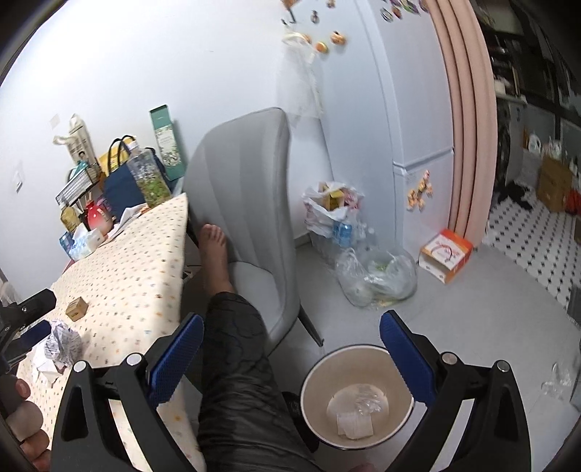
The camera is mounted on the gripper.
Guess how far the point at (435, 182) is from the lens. around 33 inches
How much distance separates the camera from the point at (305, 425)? around 14 inches
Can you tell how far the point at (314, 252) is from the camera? around 54 inches
